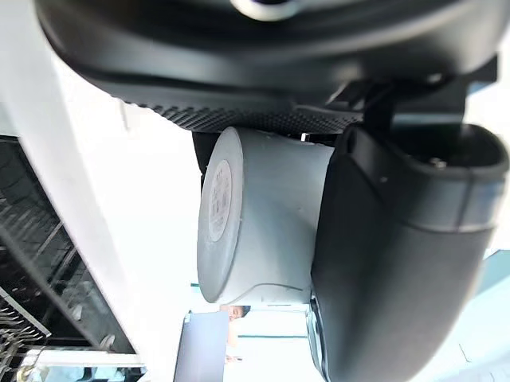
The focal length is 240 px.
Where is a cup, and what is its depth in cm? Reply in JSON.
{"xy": [263, 223], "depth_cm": 7.2}
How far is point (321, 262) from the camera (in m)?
0.071
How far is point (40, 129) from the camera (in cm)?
16.1
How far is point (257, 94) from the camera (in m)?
0.052
